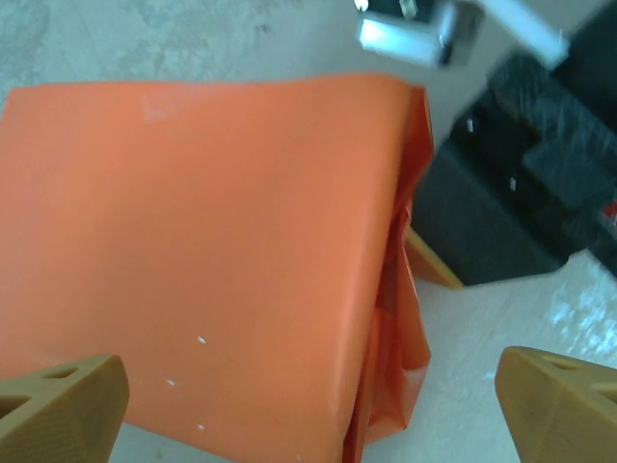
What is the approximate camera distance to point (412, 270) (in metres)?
0.178

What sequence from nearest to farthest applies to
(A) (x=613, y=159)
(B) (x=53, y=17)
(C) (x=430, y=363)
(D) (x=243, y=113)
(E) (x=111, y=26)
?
(A) (x=613, y=159), (D) (x=243, y=113), (C) (x=430, y=363), (E) (x=111, y=26), (B) (x=53, y=17)

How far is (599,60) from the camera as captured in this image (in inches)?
3.94

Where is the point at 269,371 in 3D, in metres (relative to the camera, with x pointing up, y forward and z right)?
(-0.047, 0.125, -0.012)

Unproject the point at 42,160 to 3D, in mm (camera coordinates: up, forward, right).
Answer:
(33, 181, -127)

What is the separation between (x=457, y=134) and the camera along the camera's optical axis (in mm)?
132

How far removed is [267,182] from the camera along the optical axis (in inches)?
5.71

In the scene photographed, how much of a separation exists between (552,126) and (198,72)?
0.825 feet

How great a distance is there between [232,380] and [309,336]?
0.031 m

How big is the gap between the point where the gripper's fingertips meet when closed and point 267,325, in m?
0.038

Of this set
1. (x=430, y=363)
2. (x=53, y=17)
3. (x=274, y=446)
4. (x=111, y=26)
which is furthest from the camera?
(x=53, y=17)

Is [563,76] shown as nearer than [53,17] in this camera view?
Yes

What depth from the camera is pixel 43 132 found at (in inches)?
7.34

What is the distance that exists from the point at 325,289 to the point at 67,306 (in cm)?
10.8

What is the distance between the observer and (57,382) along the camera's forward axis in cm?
7.6

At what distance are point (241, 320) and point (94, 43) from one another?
0.313 meters

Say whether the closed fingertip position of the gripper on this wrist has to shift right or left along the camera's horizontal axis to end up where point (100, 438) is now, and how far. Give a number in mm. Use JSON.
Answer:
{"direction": "left", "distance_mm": 47}

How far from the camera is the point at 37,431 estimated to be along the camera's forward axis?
2.60 inches

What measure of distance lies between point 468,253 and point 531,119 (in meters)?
0.060

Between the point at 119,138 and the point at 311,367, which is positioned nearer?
the point at 311,367

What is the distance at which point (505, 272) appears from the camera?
0.447 feet

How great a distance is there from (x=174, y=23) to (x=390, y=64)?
18.5 centimetres

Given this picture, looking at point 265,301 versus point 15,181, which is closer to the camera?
point 265,301

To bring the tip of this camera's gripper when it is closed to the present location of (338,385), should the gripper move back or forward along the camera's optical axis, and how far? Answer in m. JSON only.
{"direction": "forward", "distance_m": 0.024}

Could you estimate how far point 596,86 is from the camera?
10.1 centimetres

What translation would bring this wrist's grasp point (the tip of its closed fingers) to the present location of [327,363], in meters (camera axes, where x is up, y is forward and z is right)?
(-0.009, 0.026, 0.006)

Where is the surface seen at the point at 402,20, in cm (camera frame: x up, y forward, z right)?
(7.4, 13.3, 3.5)
